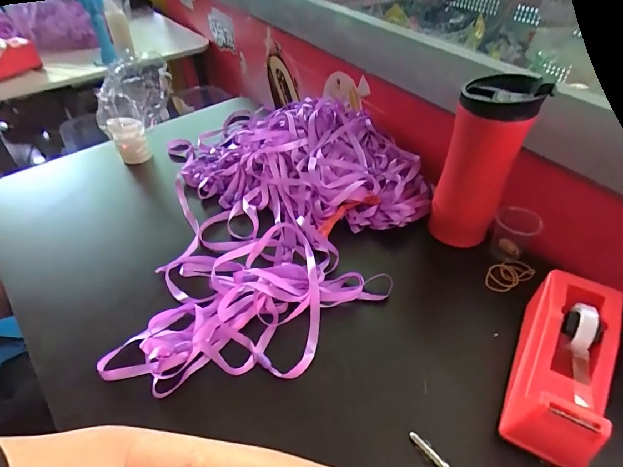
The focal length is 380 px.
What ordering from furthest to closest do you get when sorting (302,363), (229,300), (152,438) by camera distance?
(229,300) → (302,363) → (152,438)

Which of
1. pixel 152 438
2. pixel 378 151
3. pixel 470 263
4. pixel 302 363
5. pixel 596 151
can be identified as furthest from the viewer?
pixel 596 151

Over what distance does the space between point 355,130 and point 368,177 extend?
0.123 m

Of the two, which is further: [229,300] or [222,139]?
[222,139]

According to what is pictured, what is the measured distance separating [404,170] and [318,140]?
0.135 m

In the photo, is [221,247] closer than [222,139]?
Yes

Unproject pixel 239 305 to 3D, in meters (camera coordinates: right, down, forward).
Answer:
(-0.076, 0.076, 0.396)

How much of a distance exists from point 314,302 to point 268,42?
29.03 inches

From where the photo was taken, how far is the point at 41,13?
1.317m

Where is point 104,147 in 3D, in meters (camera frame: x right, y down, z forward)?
(-0.338, -0.141, 0.620)

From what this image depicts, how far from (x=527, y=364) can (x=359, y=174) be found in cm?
28.4

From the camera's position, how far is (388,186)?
50.1cm

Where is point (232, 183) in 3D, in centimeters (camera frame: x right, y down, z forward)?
(-11.4, -7.3, 55.1)

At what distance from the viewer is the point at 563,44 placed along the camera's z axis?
760 mm

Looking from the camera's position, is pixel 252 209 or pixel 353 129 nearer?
pixel 252 209

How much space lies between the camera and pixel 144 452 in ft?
0.816

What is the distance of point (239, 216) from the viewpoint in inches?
20.53

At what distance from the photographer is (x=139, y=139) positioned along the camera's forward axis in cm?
60.8

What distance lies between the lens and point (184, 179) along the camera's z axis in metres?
0.583

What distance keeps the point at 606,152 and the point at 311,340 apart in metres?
0.592

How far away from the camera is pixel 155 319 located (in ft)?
1.289

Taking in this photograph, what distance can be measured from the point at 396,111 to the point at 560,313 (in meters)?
0.496

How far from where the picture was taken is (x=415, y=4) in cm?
123.4
